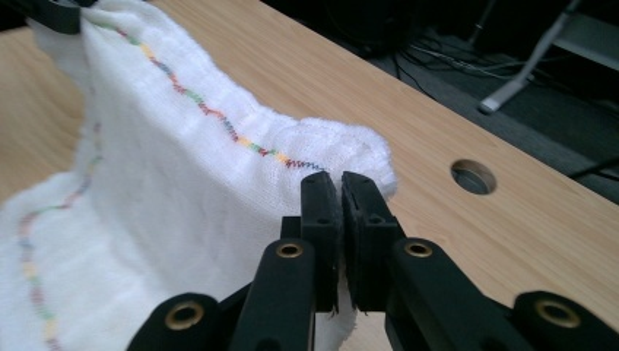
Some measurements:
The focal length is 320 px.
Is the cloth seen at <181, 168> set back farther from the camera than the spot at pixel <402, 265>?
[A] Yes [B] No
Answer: A
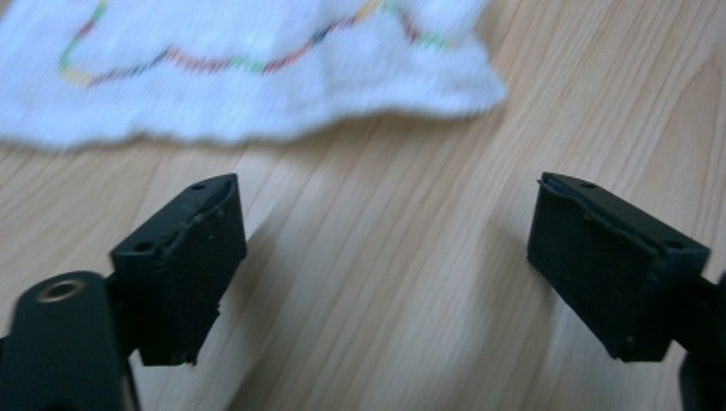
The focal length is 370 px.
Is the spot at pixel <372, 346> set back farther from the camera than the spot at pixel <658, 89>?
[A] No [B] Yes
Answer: A
